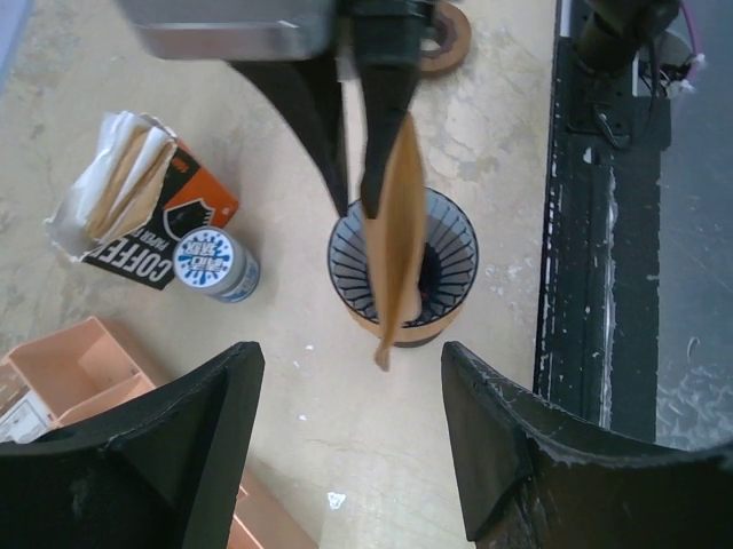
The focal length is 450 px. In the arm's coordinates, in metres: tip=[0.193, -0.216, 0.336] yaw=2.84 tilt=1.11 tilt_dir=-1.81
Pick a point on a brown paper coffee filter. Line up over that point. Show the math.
Brown paper coffee filter: at (393, 235)
Spot straight below the gripper: (399, 388)
Error right in the picture ≈ 0.011 m
Error up in the picture ≈ 0.072 m
Picture right, in the arm's axes = (cos(yaw), sin(yaw)) = (cos(2.84), sin(2.84)) = (-0.955, 0.297)
Picture up, in the arm's axes = (-sin(yaw), cos(yaw)) = (-0.297, -0.955)
Move = error right × picture right + error up × picture up = 0.011 × (-0.955, 0.297) + 0.072 × (-0.297, -0.955) = (-0.032, -0.065) m
Goal = tip + move = (0.193, -0.216) + (-0.032, -0.065) = (0.161, -0.281) m
Distance to move = √((-0.032)² + (-0.065)²) = 0.072 m
Lined up before the move (within 0.02 m)? 0.072 ≥ 0.02, so no
